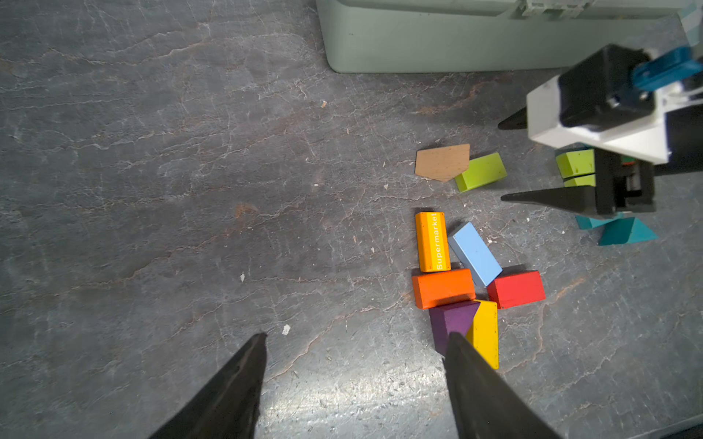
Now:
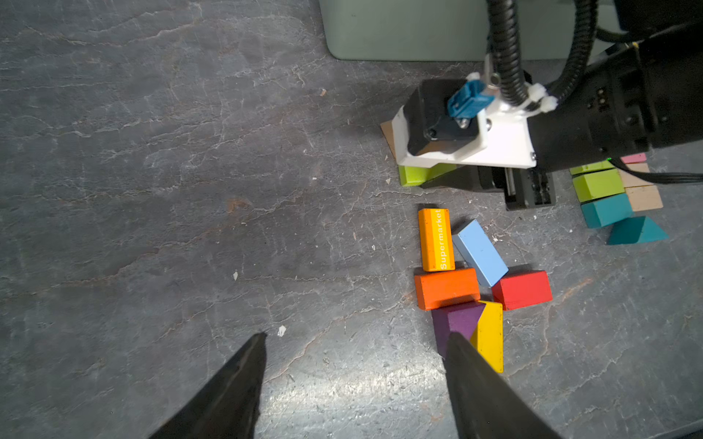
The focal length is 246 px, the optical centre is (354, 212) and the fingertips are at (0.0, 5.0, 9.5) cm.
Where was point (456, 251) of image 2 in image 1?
[451, 252]
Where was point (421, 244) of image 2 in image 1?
[418, 246]
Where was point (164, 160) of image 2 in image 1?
[176, 169]
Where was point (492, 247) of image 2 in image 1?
[487, 248]
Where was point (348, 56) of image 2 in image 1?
[348, 70]
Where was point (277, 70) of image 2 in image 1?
[280, 84]
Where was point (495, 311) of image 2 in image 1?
[490, 309]
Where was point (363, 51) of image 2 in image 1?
[363, 65]
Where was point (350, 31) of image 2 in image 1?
[351, 46]
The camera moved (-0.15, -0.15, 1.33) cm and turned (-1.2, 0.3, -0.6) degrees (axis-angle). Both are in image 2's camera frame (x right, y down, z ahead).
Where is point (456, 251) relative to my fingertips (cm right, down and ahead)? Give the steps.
In image 1: (451, 252)
Lens distortion: small
Without the rotation = (451, 252) rotated by (1.2, -0.3, 0.6) degrees = (449, 248)
Shift in x = 449 - 456 = -7 px, too small to triangulate
Estimated depth ≈ 26.2 cm
Right of the camera ≈ 10.8 cm
Down from the camera ≈ 3.8 cm
From the fingertips = (right, down, depth) - fingertips = (10.8, 3.8, 26.2) - (0.0, 5.0, 9.5) = (10.8, -1.2, 16.7) cm
Between the fingers? no
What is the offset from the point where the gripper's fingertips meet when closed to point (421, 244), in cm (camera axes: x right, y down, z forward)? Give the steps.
In image 1: (418, 246)
Lens distortion: small
Without the rotation = (418, 246) rotated by (1.2, -0.3, 0.6) degrees = (416, 241)
Shift in x = 416 - 421 = -5 px, too small to triangulate
Estimated depth ≈ 24.9 cm
Right of the camera ≈ 6.8 cm
Down from the camera ≈ 3.0 cm
From the fingertips = (right, down, depth) - fingertips = (6.8, 3.0, 24.9) - (0.0, 5.0, 9.5) = (6.8, -2.0, 15.4) cm
Between the fingers? no
